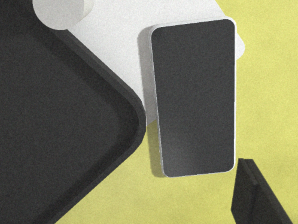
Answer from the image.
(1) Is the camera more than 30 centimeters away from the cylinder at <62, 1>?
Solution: no
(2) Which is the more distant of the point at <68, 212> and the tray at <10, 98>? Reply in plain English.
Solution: Looking at the point at <68, 212> and the tray at <10, 98>, the one further back is the point at <68, 212>.
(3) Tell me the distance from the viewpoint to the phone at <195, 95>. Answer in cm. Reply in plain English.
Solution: The camera sees the phone at <195, 95> at a depth of 29.2 centimeters.
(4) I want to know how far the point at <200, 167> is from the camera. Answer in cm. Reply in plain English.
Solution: The distance from the camera to the point at <200, 167> is 32.3 centimeters.
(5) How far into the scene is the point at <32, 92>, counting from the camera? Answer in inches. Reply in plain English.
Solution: The z-distance from the camera to the point at <32, 92> is 11.3 inches.
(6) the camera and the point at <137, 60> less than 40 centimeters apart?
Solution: yes
